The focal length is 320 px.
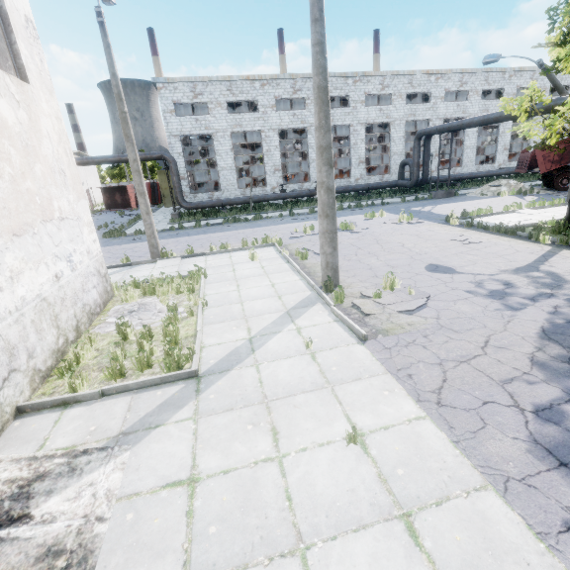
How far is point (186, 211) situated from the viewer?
100 feet

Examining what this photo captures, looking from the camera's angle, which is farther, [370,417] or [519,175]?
[519,175]

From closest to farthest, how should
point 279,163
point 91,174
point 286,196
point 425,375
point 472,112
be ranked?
point 425,375
point 286,196
point 279,163
point 472,112
point 91,174

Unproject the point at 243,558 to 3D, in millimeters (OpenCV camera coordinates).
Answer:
(-358, 2405, 2841)

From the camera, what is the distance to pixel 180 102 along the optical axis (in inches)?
1086

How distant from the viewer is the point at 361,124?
31.4 m

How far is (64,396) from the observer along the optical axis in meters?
5.09

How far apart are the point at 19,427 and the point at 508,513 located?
6198 mm

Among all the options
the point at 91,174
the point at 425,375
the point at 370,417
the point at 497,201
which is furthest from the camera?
the point at 91,174

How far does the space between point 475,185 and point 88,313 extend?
3302 centimetres

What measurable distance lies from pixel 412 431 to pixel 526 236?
11.5 metres

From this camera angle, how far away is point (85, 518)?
3299 mm

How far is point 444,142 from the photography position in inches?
2878

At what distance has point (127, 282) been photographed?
406 inches

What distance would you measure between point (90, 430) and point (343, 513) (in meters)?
3.58

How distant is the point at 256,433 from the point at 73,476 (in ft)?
6.91

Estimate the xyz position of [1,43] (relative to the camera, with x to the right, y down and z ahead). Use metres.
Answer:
(-5.82, -4.98, 6.58)

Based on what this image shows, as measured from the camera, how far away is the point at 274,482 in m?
3.49

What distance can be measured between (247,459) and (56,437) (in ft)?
9.10

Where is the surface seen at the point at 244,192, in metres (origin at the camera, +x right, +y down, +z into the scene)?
(-3.91, -9.15, 31.10)

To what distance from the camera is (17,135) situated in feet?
20.1

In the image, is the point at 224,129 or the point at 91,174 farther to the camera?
the point at 91,174

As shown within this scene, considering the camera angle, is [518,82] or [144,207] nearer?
[144,207]
